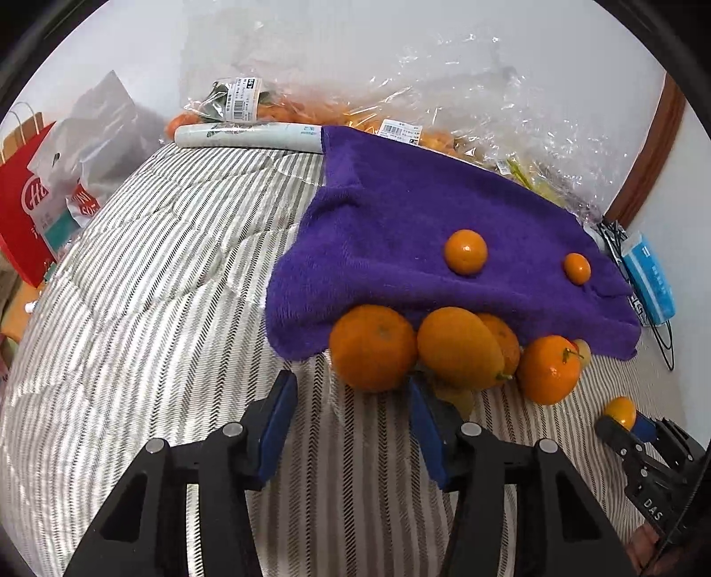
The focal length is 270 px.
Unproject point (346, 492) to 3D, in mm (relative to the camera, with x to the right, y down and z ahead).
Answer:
(-2, 80, 99)

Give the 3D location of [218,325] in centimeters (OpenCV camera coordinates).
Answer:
(-7.2, 0.9, 13.5)

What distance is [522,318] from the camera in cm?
14.2

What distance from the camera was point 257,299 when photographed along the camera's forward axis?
15.0 cm

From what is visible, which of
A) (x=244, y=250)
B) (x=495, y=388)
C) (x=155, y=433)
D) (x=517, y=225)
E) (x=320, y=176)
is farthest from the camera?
(x=517, y=225)

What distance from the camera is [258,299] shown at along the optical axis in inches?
5.91

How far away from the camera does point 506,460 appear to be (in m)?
0.062

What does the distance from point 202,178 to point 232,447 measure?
253 millimetres

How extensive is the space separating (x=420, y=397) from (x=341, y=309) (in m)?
0.053

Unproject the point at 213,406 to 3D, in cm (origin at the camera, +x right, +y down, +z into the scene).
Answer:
(-6.4, 4.6, 11.0)

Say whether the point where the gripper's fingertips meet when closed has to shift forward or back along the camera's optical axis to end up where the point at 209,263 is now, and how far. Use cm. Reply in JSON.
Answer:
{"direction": "forward", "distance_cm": 2.9}

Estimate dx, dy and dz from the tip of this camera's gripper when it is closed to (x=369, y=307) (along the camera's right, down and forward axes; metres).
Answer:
(0.008, -0.035, -0.007)

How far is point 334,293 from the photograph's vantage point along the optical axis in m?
0.120

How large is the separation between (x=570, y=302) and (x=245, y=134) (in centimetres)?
38.8

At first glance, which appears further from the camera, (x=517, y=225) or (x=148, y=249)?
(x=517, y=225)

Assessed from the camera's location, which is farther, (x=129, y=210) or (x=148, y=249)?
(x=129, y=210)

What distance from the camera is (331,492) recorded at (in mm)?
98

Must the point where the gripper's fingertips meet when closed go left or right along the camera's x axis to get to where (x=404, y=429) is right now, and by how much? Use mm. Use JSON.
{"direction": "right", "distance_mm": 26}

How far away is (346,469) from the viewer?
0.347 feet

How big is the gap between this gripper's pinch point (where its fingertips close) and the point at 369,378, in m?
0.021

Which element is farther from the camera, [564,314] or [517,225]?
[517,225]

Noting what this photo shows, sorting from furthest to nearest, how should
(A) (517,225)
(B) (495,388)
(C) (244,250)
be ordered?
1. (A) (517,225)
2. (C) (244,250)
3. (B) (495,388)

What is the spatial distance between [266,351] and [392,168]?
216 millimetres

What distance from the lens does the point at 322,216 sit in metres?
0.145

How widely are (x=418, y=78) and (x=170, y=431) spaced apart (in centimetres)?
45.7

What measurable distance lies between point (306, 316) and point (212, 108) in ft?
0.897

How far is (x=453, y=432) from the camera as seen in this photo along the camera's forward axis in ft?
0.242
